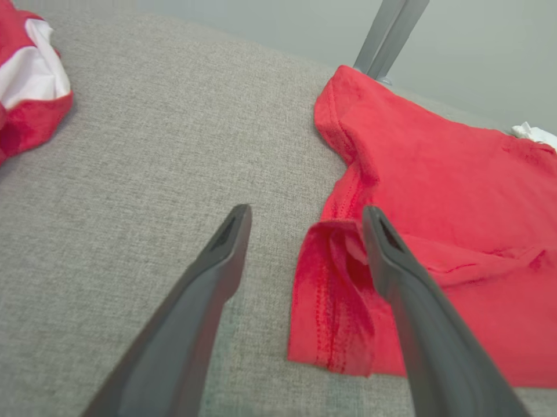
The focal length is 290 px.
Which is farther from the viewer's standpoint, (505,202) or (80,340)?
(505,202)

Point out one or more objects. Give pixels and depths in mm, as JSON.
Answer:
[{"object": "bunched hem", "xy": [333, 289], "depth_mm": 132}]

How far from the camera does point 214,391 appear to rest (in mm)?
111

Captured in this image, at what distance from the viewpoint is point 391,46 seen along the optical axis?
0.532 metres

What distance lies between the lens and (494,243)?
7.14 inches

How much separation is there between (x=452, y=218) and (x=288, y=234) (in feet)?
0.387

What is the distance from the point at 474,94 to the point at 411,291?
70.7 centimetres

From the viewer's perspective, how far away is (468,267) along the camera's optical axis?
154 mm

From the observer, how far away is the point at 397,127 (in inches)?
8.62

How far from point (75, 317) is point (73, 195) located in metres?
0.059

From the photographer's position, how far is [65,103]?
159 mm

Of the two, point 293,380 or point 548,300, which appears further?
point 548,300

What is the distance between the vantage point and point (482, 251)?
17.6cm

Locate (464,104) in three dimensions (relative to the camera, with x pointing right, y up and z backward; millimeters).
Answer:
(425, 238, -607)

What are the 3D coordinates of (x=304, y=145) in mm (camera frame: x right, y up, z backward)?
(18, 44, -195)

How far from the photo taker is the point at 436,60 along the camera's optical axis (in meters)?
0.541

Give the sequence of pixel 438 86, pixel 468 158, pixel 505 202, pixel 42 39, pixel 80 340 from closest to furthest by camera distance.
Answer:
pixel 80 340
pixel 42 39
pixel 505 202
pixel 468 158
pixel 438 86

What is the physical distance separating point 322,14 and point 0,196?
1.807 feet
